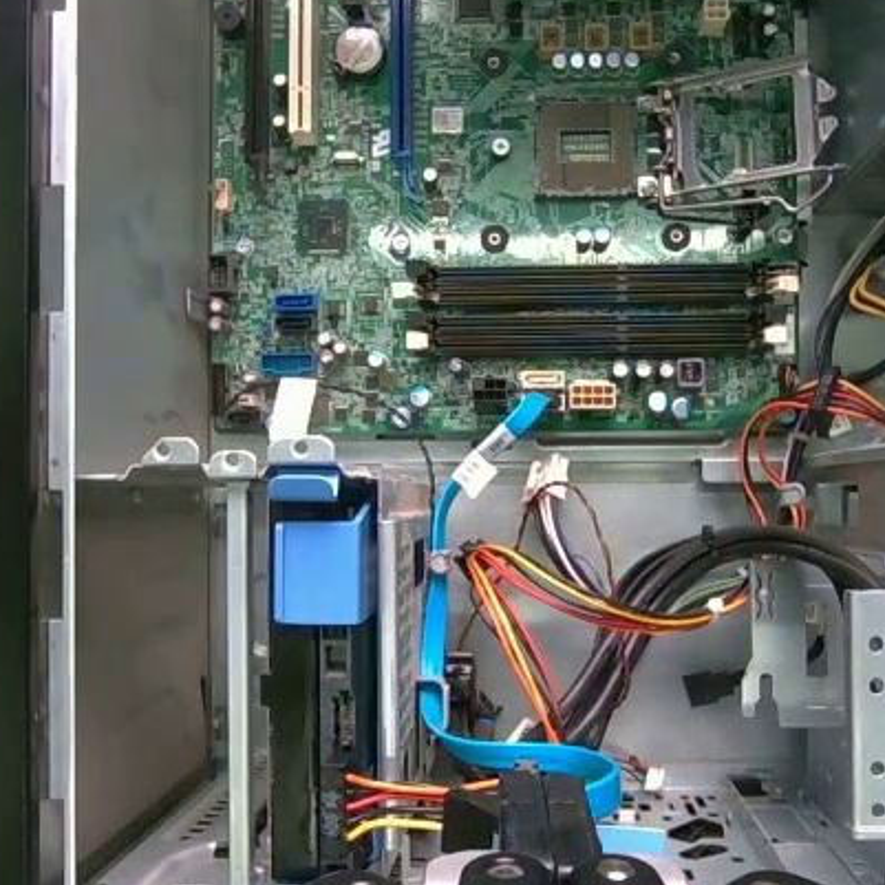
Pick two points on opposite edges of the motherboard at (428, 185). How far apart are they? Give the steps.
Physical size ≈ 24.0 cm
Edge pixels: (212, 185), (802, 185)
Apparent size = 802 - 212 = 590 px
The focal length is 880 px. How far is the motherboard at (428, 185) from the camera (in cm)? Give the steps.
Depth = focal length · physical size / apparent size = 880 · 24.0 / 590 = 35.8 cm
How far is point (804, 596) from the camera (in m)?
0.312
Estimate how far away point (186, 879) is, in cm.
24.1
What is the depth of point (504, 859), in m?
0.119
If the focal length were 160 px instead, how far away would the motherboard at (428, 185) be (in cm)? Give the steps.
Depth = focal length · physical size / apparent size = 160 · 24.0 / 590 = 6.5 cm
